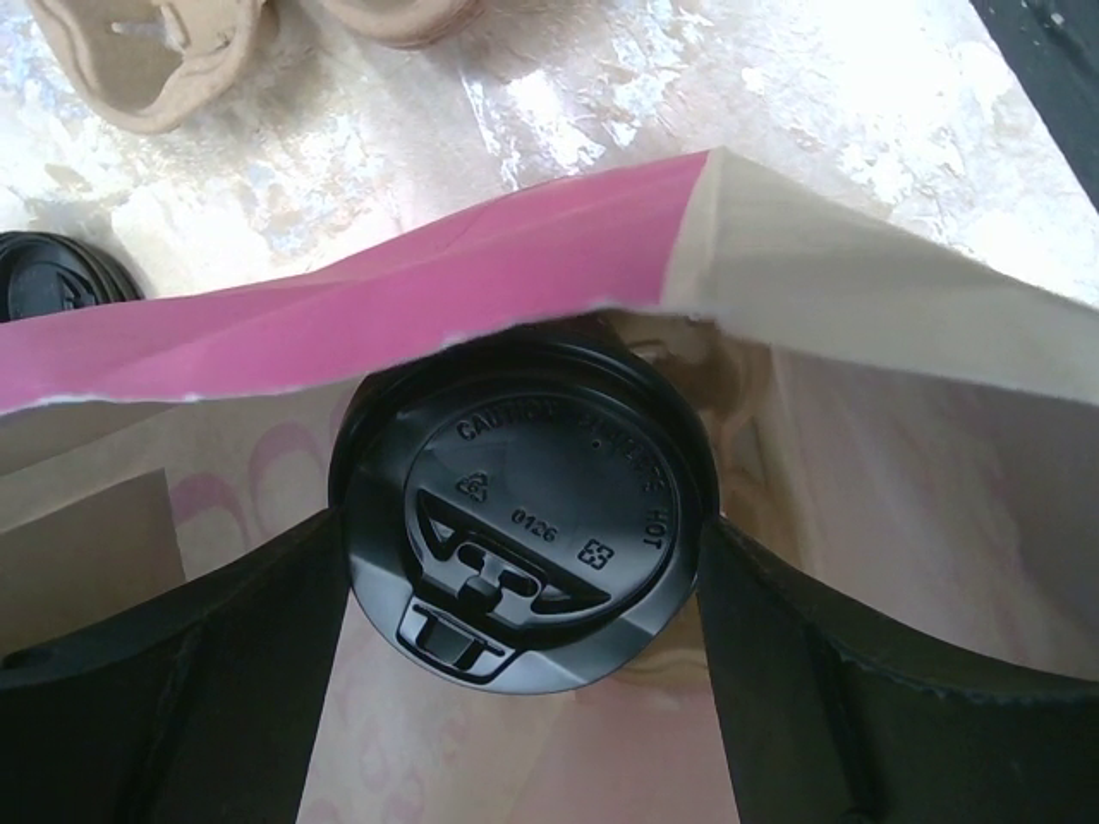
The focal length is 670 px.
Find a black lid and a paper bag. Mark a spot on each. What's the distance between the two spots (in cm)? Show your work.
Black lid: pixel (524, 484), depth ≈ 14.2 cm
Paper bag: pixel (910, 421), depth ≈ 27.2 cm
Offset in the image plane ≈ 15.1 cm
Depth offset = 27.2 - 14.2 = 13.0 cm
Distance = sqrt(offset in the image plane^2 + depth offset^2) = sqrt(15.1^2 + 13.0^2) = 19.9 cm
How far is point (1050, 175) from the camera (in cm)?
24.7
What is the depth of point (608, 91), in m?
0.28
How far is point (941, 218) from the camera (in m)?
0.26
